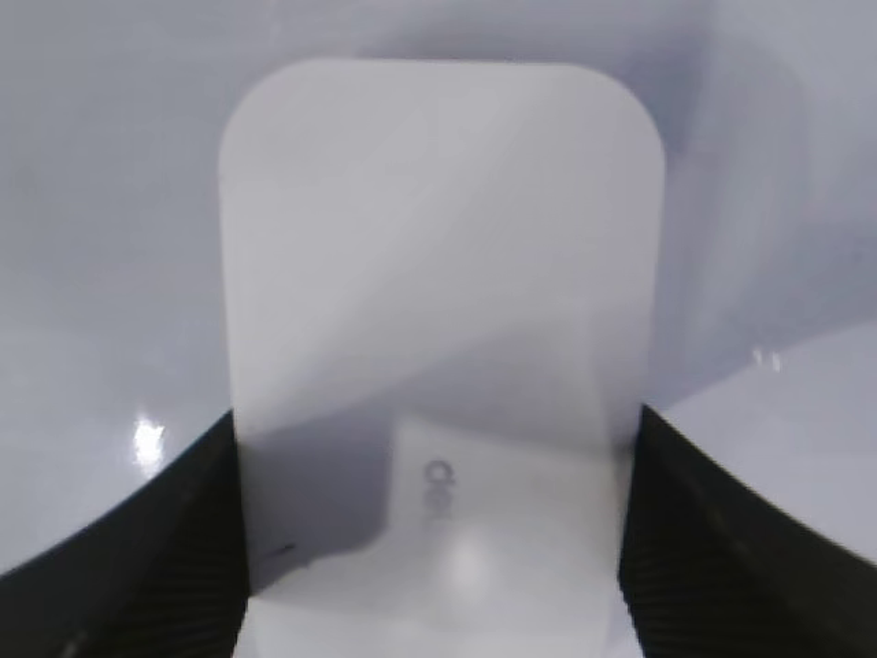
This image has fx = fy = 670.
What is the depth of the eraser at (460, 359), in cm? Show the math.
Physical size ≈ 6.0 cm
Edge pixels: (229, 359), (646, 359)
Apparent size = 646 − 229 = 417 px
Distance from the camera = focal length × physical size ÷ apparent size = 670 × 6.0 ÷ 417 = 9.6 cm
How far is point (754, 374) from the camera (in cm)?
13.9
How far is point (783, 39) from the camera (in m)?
0.11
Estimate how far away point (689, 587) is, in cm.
8.6
